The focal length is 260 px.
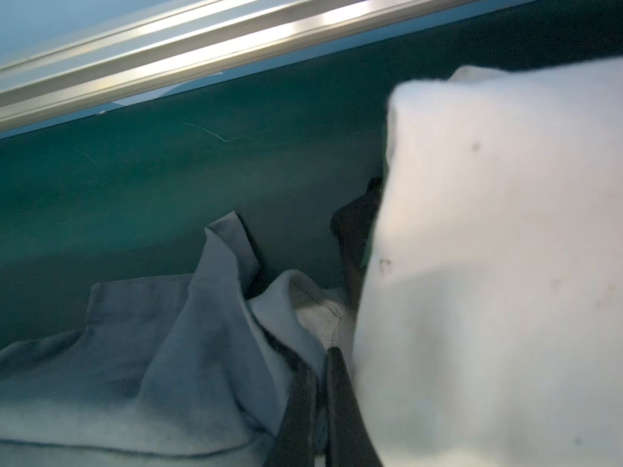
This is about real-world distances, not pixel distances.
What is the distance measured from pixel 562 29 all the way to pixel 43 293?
0.48 metres

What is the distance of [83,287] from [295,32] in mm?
255

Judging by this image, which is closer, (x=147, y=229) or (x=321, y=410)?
(x=321, y=410)

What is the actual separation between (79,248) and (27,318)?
0.07m

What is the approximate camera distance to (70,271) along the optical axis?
0.23 m

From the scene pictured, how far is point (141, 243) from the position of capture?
0.22 m

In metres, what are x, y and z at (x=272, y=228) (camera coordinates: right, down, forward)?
(-0.031, -0.004, 0.209)

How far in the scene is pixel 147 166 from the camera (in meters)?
0.24

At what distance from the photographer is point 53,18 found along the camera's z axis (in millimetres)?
178

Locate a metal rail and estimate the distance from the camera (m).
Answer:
(177, 53), 0.166 m

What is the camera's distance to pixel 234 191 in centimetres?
22.0

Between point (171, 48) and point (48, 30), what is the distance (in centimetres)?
10.0

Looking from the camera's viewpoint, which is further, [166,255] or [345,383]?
[166,255]

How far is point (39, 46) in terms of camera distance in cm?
17.8

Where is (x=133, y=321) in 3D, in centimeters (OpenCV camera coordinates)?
(-13.9, 6.4, 20.7)

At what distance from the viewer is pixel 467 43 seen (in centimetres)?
21.3

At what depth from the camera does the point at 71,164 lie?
252mm

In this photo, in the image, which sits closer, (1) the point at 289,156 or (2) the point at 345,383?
(2) the point at 345,383
